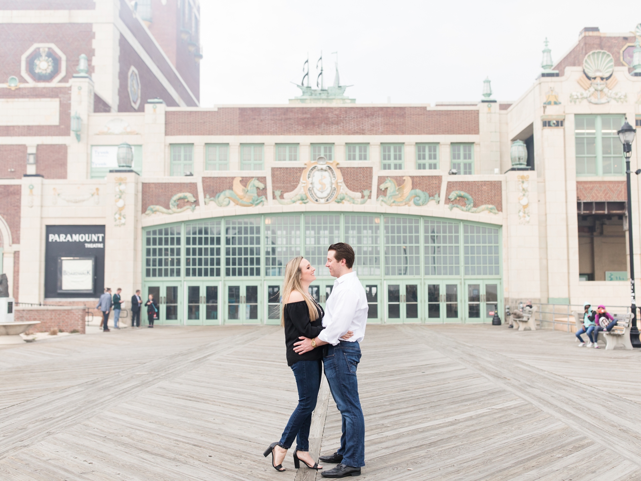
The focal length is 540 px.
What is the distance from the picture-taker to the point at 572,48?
3623cm

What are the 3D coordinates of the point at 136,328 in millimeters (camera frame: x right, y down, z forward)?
(-7761, 3700, 23161)

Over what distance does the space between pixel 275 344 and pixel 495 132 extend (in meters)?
17.9

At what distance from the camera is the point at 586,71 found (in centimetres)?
2409

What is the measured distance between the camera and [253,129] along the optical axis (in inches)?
1102

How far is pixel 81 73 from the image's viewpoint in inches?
1138

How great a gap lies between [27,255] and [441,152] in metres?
20.2

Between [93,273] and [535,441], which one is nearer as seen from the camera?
[535,441]

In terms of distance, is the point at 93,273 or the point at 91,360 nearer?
the point at 91,360

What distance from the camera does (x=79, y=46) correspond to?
31.6m

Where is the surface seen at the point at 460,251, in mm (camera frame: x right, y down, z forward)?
(6327, 515, 24509)

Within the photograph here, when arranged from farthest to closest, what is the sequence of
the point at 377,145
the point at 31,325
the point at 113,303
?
1. the point at 377,145
2. the point at 113,303
3. the point at 31,325

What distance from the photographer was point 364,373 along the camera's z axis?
10.3 metres

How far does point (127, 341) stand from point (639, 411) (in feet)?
47.3

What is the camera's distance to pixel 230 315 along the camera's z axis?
24.7 m

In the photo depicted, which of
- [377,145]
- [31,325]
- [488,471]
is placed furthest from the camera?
[377,145]

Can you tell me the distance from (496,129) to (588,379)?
2061 cm

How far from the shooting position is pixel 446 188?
2432 centimetres

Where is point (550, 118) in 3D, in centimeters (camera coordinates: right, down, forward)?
(1028, -547, 2416)

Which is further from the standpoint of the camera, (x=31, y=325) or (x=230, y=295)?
(x=230, y=295)

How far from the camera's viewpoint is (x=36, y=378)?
1019 centimetres

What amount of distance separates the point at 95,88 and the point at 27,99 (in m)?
3.64

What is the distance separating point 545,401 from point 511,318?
1519cm
